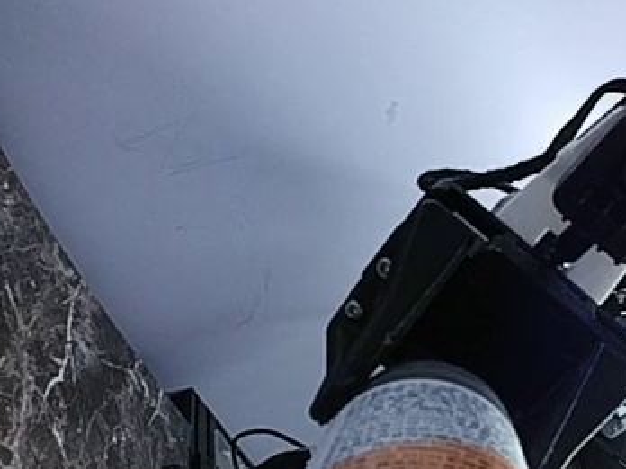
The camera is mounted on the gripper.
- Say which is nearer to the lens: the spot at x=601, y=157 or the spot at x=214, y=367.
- the spot at x=601, y=157
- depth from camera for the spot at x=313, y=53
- 664 millimeters
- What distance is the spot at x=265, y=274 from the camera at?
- 763 millimeters
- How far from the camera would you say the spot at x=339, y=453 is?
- 96 millimeters
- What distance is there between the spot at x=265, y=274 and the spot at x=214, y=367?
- 152 millimeters
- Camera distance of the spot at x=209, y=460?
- 716 millimeters
